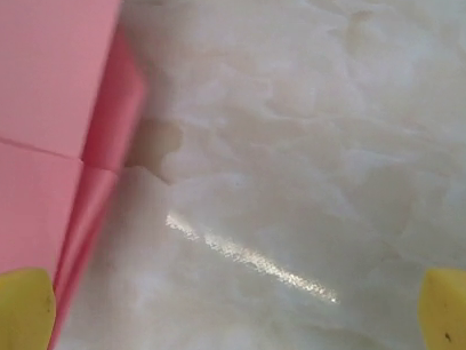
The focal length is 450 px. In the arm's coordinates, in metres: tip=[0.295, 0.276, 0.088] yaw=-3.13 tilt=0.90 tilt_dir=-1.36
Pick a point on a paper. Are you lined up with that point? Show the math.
Paper: pixel (7, 86)
Where the gripper would land if lowered straight down: (289, 304)
Gap right in the image ≈ -0.083 m
Gap up in the image ≈ 0.068 m
Image right, in the arm's axes = (cos(yaw), sin(yaw)) = (cos(-3.13), sin(-3.13)) = (-1.000, -0.012)
Image up, in the arm's axes = (-sin(yaw), cos(yaw)) = (0.012, -1.000)
Move = gap right × image right + gap up × image up = -0.083 × (-1.000, -0.012) + 0.068 × (0.012, -1.000) = (0.084, -0.067) m
New position = tip + move = (0.295, 0.276) + (0.084, -0.067) = (0.379, 0.209) m
Distance to move = √(0.084² + (-0.067)²) = 0.107 m
Lined up (within 0.02 m)? 0.107 ≥ 0.02, so no
